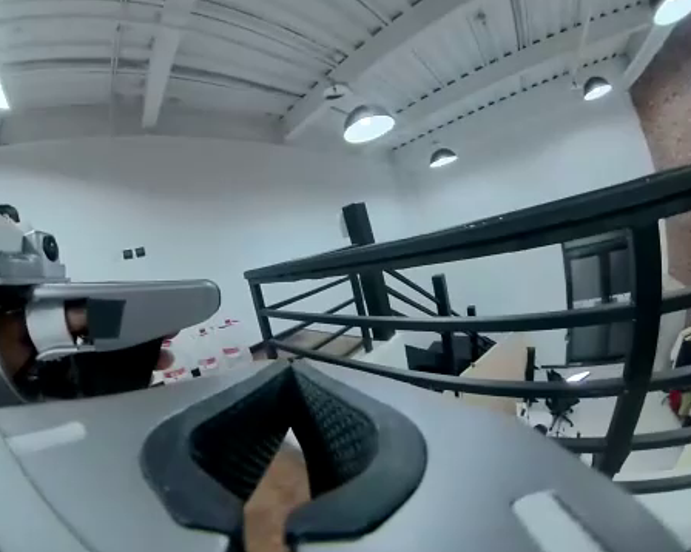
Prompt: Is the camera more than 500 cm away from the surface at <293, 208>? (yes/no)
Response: no

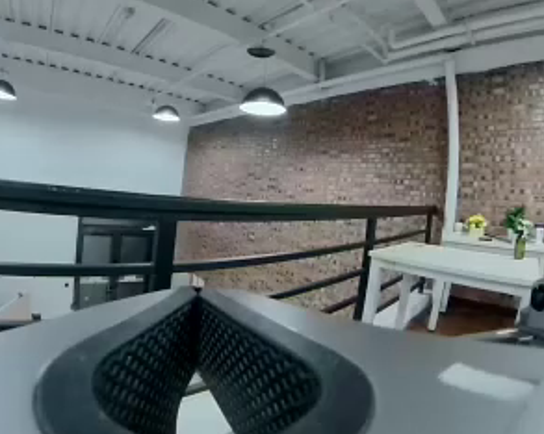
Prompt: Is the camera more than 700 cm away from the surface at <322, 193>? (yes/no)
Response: no

